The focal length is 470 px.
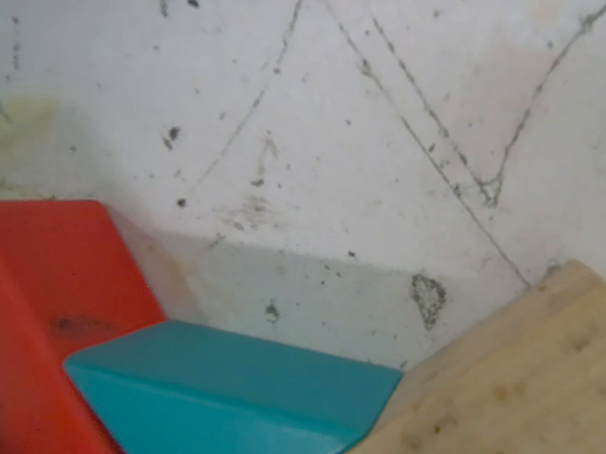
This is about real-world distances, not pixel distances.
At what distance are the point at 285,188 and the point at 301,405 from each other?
1.78 inches

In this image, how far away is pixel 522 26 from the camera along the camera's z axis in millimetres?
86

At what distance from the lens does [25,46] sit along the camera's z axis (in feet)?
0.44

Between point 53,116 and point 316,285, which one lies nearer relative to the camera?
point 316,285

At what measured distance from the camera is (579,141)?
0.271 feet

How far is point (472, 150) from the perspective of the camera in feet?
0.30

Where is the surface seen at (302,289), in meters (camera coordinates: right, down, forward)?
(0.001, 0.013, 0.108)

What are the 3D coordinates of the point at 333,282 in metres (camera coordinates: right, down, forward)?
(0.007, 0.012, 0.105)

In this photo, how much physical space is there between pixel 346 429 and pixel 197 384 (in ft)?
0.09

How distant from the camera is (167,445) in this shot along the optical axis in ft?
0.29

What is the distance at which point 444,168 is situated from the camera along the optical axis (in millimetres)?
94

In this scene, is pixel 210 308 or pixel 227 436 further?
pixel 210 308

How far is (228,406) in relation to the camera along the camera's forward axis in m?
0.08

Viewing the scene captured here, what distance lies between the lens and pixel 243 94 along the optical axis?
0.365ft

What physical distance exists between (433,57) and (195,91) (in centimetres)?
5.3

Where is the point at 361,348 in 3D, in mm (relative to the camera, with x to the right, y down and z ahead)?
(13, 25, 103)

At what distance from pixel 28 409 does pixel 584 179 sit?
0.11m

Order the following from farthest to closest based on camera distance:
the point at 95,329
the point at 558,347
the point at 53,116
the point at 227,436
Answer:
the point at 53,116 > the point at 95,329 > the point at 227,436 > the point at 558,347

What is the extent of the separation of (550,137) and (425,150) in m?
0.03

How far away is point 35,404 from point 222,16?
0.261 feet

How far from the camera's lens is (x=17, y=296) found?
99 millimetres

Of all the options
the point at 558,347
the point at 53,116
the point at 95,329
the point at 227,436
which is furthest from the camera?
the point at 53,116
